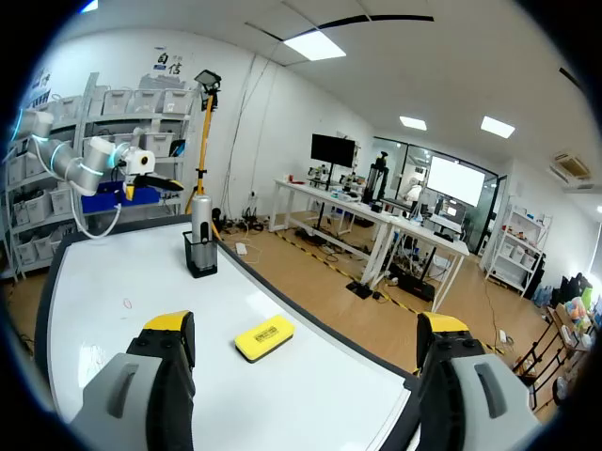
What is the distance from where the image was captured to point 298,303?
5.119ft

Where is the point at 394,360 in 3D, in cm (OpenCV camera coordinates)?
(62.6, 92.1, 107.7)

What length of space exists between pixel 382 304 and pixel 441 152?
198.21 inches

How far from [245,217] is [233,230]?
0.43 metres

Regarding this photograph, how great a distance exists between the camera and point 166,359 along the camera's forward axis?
45 mm

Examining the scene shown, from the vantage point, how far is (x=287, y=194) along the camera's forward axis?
3.51 meters

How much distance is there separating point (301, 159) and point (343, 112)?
178.3 centimetres

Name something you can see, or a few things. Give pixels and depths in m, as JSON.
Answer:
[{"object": "eraser", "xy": [264, 338], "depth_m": 0.293}]

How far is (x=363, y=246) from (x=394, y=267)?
2.435ft

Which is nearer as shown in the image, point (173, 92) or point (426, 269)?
point (173, 92)

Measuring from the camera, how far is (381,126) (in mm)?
4893

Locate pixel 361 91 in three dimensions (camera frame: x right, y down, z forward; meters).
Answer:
(1.084, -2.698, 3.066)

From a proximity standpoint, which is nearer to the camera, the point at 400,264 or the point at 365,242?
the point at 400,264

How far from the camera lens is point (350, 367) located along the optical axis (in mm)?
284

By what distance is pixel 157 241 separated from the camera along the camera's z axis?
0.53m

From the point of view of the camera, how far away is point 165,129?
1.41m

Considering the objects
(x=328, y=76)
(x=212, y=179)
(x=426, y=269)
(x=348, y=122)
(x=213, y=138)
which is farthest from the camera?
(x=348, y=122)

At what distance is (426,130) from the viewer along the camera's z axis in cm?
383.5
